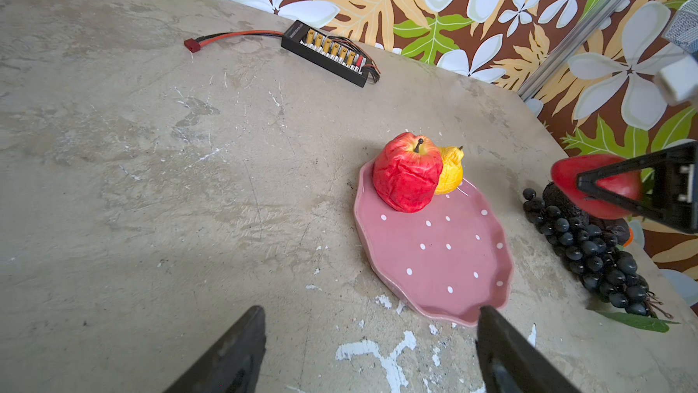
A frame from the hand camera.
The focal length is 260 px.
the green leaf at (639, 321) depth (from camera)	12.5 inches.
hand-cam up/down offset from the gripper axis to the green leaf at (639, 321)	8.1 inches down.
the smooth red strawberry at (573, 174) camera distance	10.2 inches.
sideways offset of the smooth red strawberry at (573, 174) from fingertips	7.8 inches to the right.
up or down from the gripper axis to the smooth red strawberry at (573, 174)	Down.
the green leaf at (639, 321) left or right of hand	Right.
